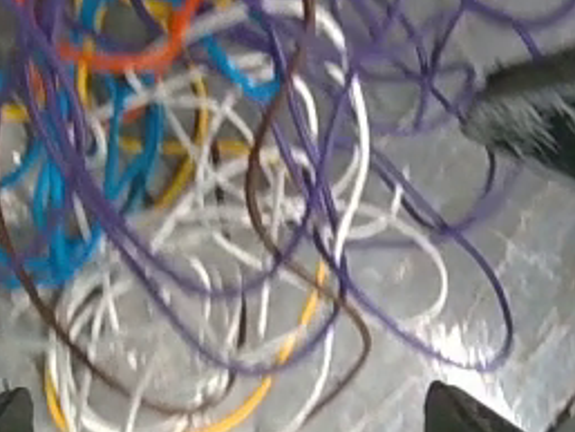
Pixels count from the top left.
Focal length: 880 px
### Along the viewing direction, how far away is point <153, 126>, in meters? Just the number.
0.204

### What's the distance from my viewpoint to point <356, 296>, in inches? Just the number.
10.0

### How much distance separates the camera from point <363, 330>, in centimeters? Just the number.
25.8

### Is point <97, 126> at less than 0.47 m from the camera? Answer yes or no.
Yes

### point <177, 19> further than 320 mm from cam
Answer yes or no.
No

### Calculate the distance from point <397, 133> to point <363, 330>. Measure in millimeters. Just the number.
58

